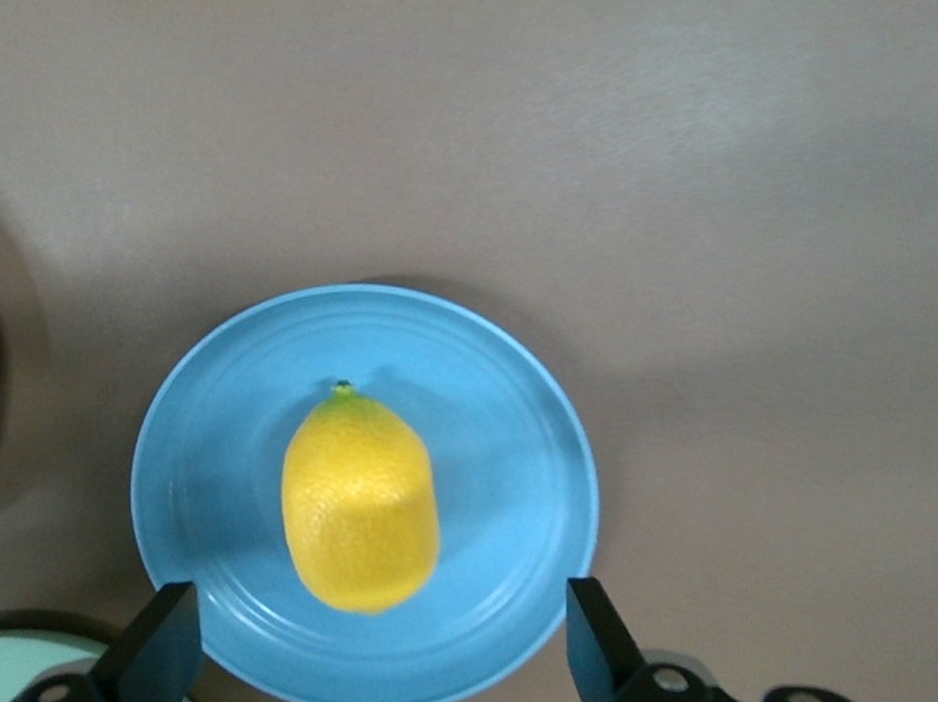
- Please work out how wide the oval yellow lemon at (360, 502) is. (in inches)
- Around 2.2 in, I'd say.
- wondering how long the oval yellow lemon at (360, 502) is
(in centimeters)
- Probably 8.8 cm.
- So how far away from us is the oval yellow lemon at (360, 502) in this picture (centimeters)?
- Roughly 22.1 cm.
